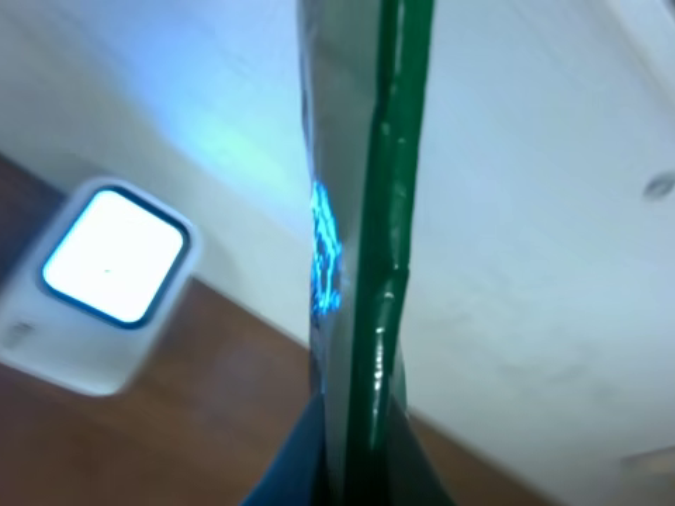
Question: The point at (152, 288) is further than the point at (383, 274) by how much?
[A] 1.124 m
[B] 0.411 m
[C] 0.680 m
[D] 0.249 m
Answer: D

